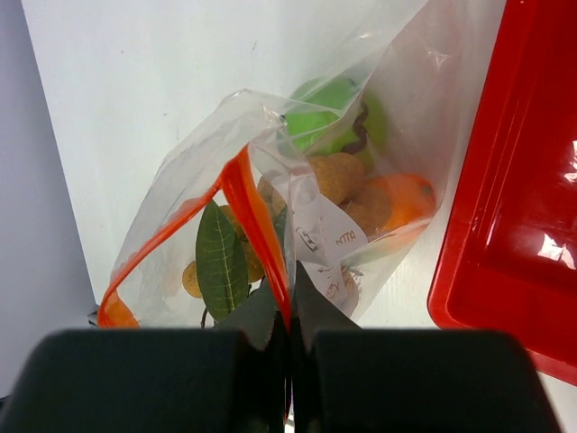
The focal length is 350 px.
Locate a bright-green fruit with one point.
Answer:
(326, 120)

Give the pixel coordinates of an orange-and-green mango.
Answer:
(403,201)

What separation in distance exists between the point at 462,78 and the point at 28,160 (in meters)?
0.704

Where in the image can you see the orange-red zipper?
[253, 207]

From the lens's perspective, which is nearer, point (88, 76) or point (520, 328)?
point (520, 328)

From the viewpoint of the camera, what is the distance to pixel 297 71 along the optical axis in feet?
1.050

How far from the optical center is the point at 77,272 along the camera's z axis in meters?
0.720

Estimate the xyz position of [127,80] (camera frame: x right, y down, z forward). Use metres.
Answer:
(-0.218, -0.185, 0.463)

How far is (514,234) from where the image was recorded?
255 millimetres

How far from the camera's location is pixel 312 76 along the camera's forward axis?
313 millimetres

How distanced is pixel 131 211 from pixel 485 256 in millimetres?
482

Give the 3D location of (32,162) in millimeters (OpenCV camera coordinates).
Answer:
(-471, -104, 631)

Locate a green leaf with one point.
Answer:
(218, 257)

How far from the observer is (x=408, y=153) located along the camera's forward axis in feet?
0.885

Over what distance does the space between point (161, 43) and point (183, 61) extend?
0.042 meters

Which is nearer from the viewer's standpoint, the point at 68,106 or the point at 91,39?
the point at 91,39

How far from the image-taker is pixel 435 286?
0.729ft

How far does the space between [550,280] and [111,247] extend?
2.009ft

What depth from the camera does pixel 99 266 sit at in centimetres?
65.3

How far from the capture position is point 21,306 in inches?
25.25

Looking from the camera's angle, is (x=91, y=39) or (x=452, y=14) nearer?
(x=452, y=14)
